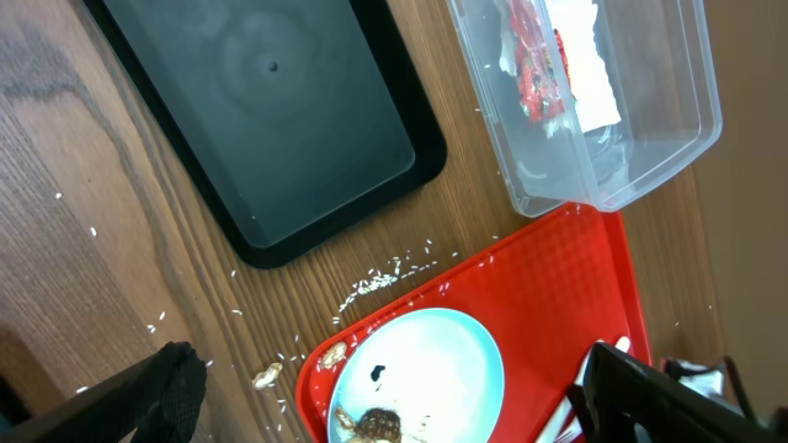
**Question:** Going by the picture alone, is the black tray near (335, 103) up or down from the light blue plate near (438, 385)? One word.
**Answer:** up

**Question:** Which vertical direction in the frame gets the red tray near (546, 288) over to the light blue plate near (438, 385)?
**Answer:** down

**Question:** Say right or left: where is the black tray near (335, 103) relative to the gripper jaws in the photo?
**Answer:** left

